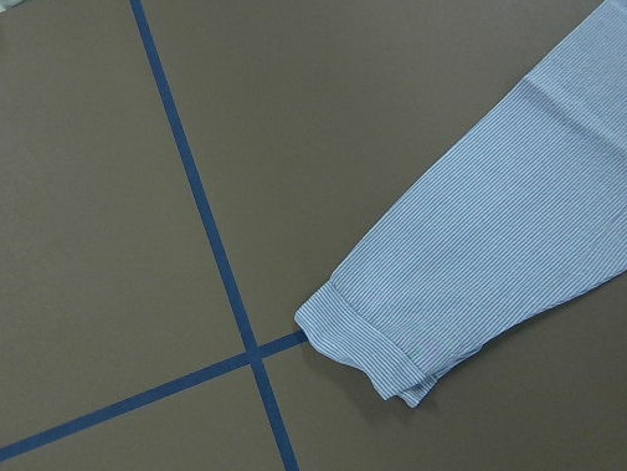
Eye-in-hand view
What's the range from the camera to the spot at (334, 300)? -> 46.9 cm
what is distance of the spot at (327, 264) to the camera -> 47.8 cm
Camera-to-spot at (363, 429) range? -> 44.7 cm
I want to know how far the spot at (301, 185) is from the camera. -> 49.5 cm
